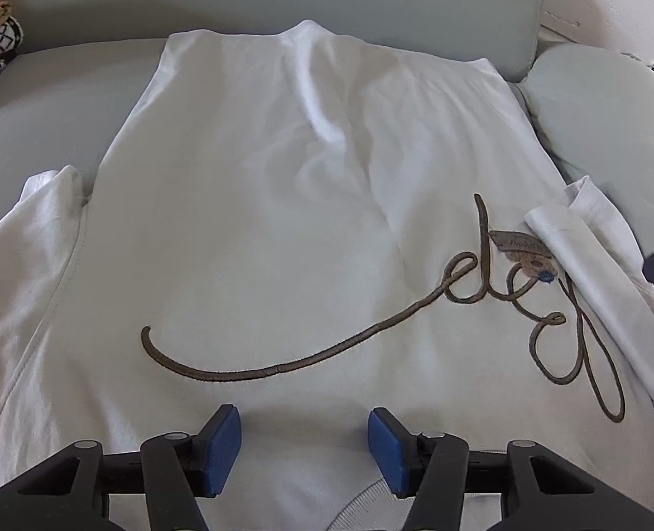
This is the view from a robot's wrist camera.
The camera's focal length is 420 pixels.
Looking through the camera, pixel x=47, y=479 is about 7 centimetres away.
From where the picture was taken, the sofa located at x=21, y=112 is about 31 centimetres away.
distance from the white T-shirt located at x=280, y=241 to the brown script design located at x=401, y=317 is roughly 8 centimetres
In this image, pixel x=90, y=97 is behind the white T-shirt located at x=280, y=241 by roughly 10 centimetres.
The scene depth at the brown script design located at x=401, y=317 is 20 centimetres.
